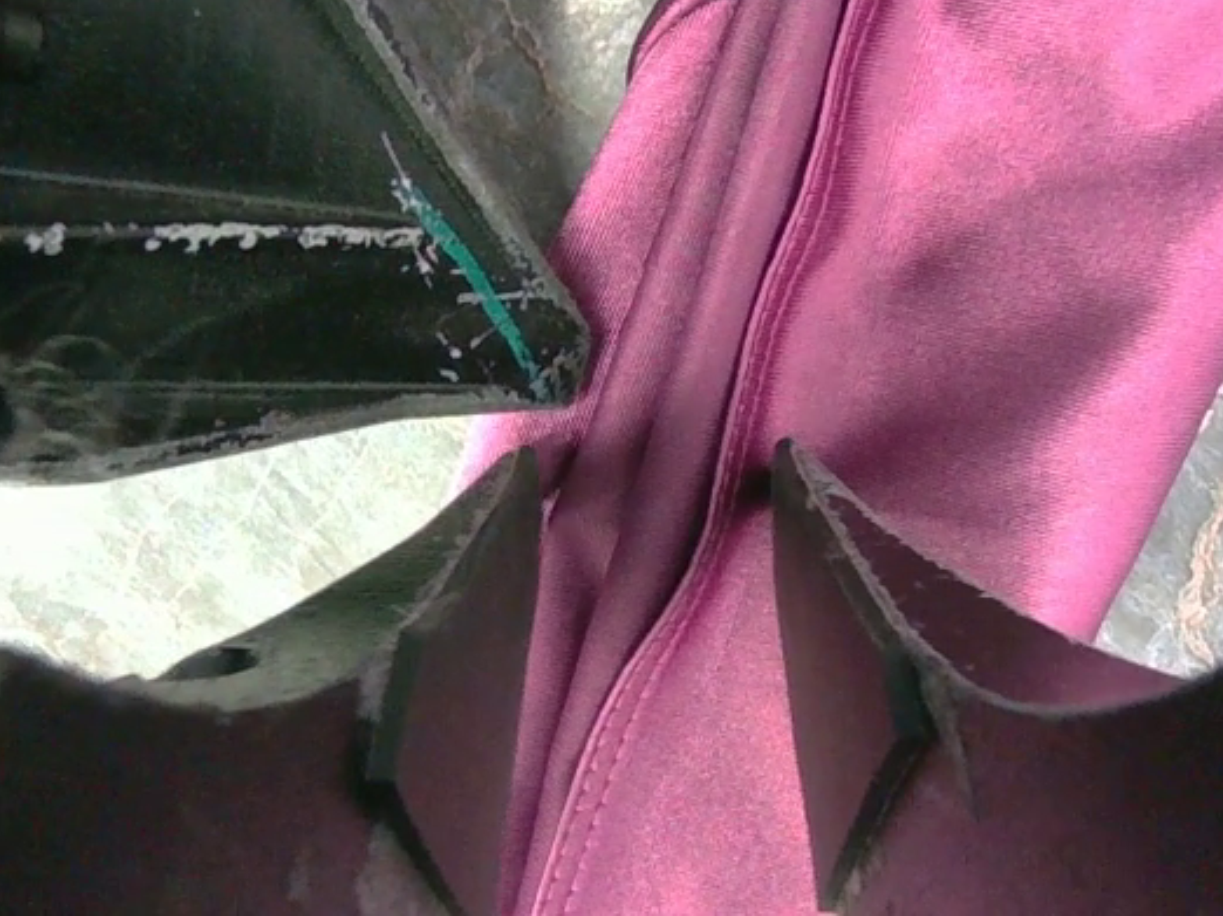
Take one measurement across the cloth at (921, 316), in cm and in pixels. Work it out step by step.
Actual span: about 9.2 cm
Endpoints: (589, 179), (1196, 429)
Span in pixels = sqrt((1196 - 589)^2 + (429 - 179)^2) = 656 px
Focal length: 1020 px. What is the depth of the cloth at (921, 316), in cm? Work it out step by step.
Distance = focal length * actual span / span in pixels = 1020 * 9.2 / 656 = 14.3 cm
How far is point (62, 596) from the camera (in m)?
0.173
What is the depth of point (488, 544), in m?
0.104
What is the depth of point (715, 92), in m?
0.140
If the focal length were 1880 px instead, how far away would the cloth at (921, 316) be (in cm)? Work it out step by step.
Distance = focal length * actual span / span in pixels = 1880 * 9.2 / 656 = 26.4 cm
